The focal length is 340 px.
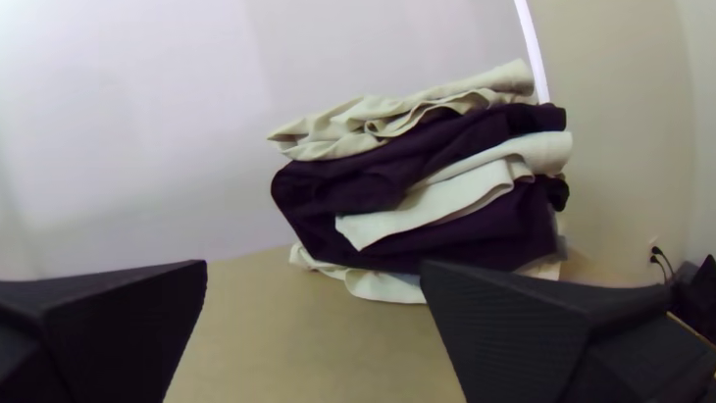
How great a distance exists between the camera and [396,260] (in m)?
0.302

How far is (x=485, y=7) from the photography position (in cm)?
58.9

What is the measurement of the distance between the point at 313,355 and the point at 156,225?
506 mm

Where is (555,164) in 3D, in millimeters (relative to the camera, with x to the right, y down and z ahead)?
(159, -27, 235)

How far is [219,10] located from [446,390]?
66.9 centimetres

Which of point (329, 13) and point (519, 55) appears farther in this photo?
point (519, 55)

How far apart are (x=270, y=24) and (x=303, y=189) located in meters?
0.390

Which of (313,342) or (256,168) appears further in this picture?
(256,168)

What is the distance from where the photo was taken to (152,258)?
62.3 cm

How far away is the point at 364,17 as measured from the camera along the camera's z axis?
566mm

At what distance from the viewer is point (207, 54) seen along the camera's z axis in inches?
21.34

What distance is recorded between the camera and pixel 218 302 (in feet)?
1.338

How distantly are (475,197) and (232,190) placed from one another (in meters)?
0.494

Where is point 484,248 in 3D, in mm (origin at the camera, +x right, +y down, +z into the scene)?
(96, 36, 243)

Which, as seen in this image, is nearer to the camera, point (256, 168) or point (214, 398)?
point (214, 398)

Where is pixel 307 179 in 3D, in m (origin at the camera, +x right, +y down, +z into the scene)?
(-0.050, -0.022, 0.334)

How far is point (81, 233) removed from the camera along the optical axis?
1.926 feet

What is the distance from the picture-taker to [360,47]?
58.1 cm

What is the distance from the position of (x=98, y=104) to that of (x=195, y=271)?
0.689 metres

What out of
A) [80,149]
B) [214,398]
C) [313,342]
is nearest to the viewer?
[214,398]

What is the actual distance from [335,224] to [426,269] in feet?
0.752

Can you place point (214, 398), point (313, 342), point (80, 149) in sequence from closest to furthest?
1. point (214, 398)
2. point (313, 342)
3. point (80, 149)

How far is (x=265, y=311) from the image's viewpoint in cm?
37.0
